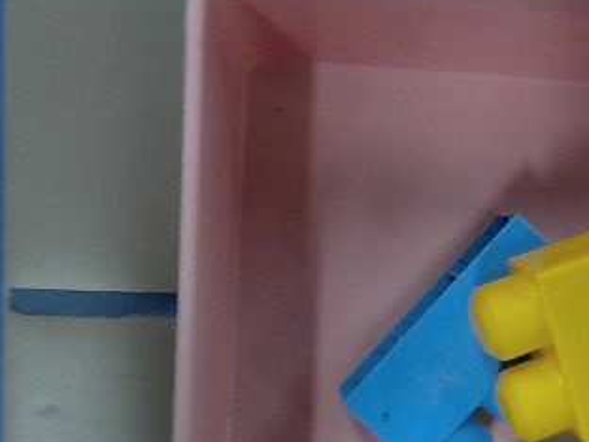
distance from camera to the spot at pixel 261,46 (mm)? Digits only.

291

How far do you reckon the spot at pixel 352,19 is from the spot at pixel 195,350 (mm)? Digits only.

103

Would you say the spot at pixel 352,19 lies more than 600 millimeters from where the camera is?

No.

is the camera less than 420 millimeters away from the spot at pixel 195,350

Yes.

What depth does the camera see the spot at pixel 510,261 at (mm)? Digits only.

277

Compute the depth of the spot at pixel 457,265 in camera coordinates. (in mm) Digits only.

300

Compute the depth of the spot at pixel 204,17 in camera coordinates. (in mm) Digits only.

225

